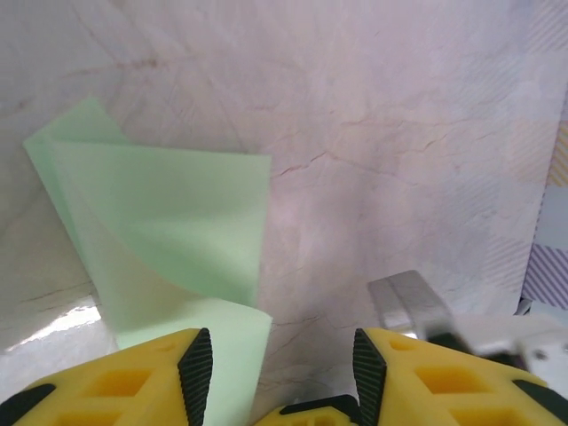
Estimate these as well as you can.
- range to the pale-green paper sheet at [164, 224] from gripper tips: 0.055 m
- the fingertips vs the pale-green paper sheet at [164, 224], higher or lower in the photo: lower
